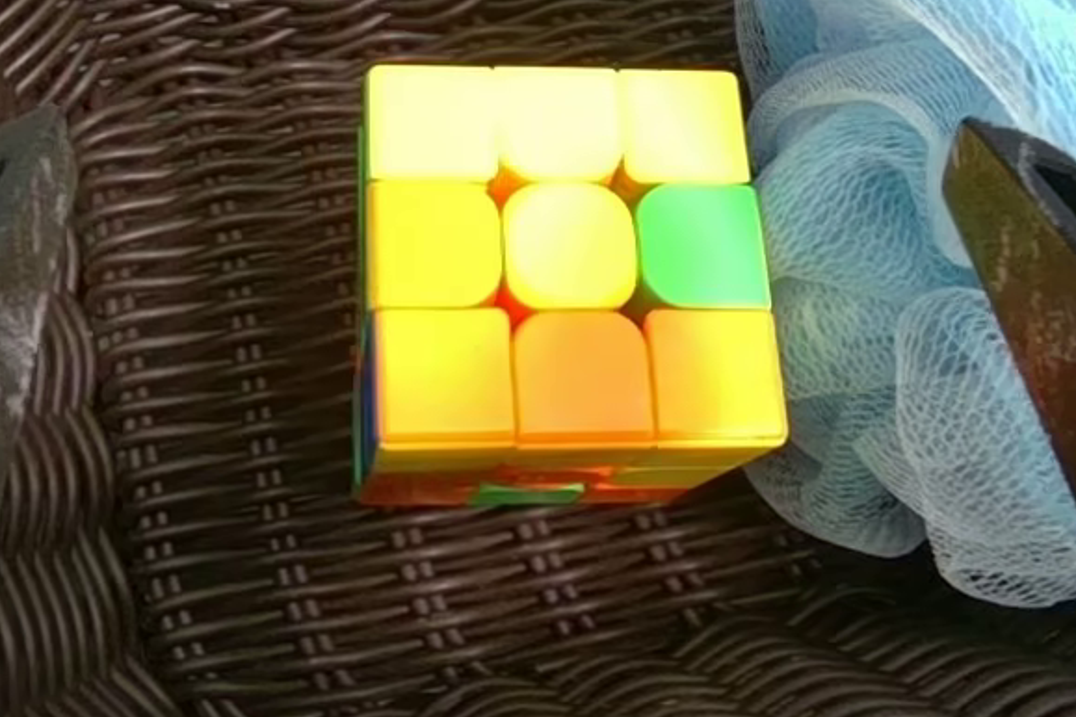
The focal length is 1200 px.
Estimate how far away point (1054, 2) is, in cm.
14.0
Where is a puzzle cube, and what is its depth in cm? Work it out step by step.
Location: (567, 344)
Edge pixels: (361, 285), (766, 285)
Apparent size = 766 − 361 = 405 px
True size ≈ 5.6 cm
Depth = focal length × true size / apparent size = 1200 × 5.6 / 405 = 16.6 cm
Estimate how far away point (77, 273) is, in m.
0.225
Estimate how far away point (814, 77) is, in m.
0.172
